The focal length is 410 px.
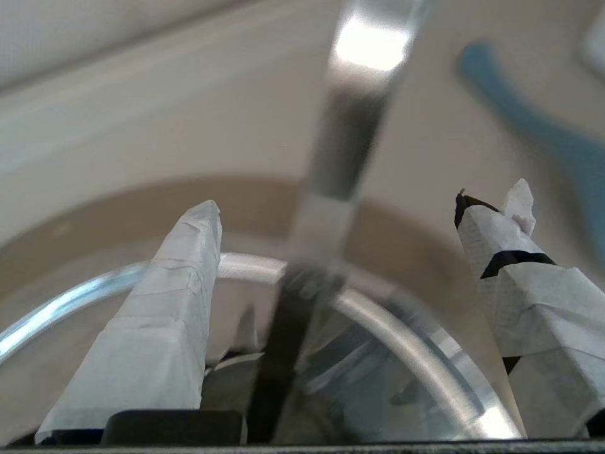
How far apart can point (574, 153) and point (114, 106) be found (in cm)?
22.7

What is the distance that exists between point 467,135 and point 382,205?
0.204 feet

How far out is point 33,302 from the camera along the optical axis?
157 mm

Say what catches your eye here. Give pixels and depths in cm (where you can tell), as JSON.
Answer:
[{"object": "blue spoon", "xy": [597, 190], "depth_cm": 19.1}, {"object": "ladle handle", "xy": [345, 126]}]

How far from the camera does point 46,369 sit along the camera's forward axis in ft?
0.498

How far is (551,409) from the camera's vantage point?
2.89 inches

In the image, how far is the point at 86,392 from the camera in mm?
65

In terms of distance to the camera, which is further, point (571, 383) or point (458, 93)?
point (458, 93)

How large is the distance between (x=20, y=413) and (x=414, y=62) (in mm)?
240

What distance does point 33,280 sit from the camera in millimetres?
163

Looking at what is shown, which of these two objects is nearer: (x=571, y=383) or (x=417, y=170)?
(x=571, y=383)

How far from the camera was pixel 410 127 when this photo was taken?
0.676ft

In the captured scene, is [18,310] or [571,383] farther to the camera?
[18,310]

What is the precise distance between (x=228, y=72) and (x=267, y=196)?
73 mm

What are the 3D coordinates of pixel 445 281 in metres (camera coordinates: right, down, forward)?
(0.062, 0.023, 0.172)

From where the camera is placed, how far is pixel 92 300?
16.0 centimetres

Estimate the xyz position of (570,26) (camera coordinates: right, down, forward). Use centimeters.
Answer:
(16.0, -11.9, 23.6)

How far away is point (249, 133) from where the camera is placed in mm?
197
